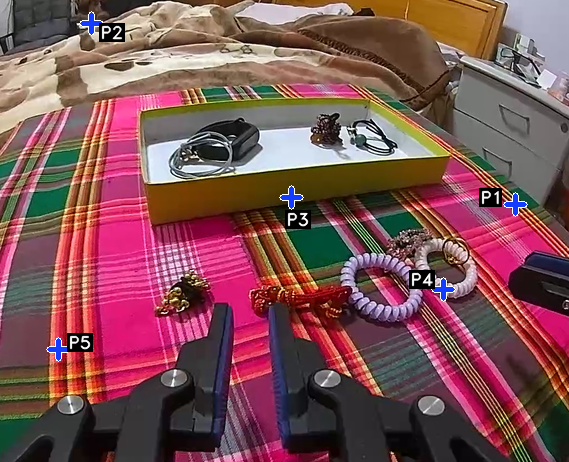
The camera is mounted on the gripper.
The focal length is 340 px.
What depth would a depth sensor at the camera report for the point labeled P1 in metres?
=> Around 0.319 meters.
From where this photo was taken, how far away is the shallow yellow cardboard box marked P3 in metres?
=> 0.259 meters or so.
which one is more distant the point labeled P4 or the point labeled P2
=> The point labeled P2 is the more distant one.
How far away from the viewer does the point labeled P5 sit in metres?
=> Around 0.142 meters.
